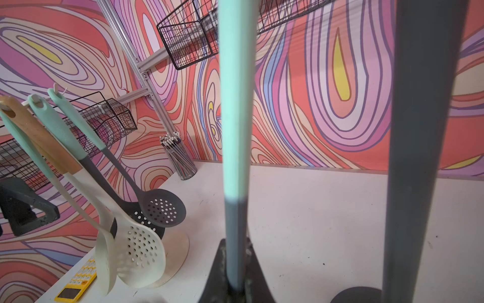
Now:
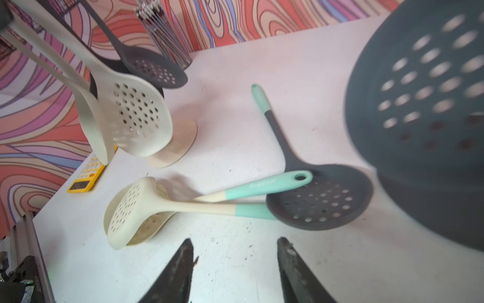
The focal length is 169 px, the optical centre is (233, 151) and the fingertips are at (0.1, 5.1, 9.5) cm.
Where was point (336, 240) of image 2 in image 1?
out of view
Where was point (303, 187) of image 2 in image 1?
out of view
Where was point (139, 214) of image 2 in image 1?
out of view
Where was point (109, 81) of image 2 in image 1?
[127, 225]
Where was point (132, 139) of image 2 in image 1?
[131, 269]
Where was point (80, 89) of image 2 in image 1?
[103, 231]
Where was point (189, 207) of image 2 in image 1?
out of view
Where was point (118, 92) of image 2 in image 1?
[131, 231]
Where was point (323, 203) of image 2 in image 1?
out of view
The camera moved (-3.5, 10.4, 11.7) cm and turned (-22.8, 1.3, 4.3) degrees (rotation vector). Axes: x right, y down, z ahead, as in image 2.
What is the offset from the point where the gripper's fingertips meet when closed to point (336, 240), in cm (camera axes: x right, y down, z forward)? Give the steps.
Same point in image 1: out of view, so can't triangulate
Depth ~ 18.5 cm
Right of the camera ~ 11.2 cm
Down from the camera ~ 9.1 cm
Offset = (right, down, depth) - fingertips = (11.2, 9.1, 18.5) - (0.1, 5.1, 9.5) = (11.1, 4.0, 9.0) cm
Would closing now pinch that exact spot? no
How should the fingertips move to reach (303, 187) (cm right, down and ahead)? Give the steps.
Same point in image 1: out of view, so can't triangulate
Depth ~ 20.4 cm
Right of the camera ~ 8.4 cm
Down from the camera ~ 4.1 cm
Offset = (right, down, depth) - fingertips = (8.4, 4.1, 20.4) - (0.1, 5.1, 9.5) = (8.3, -1.0, 10.9) cm
Would closing now pinch that exact spot? no
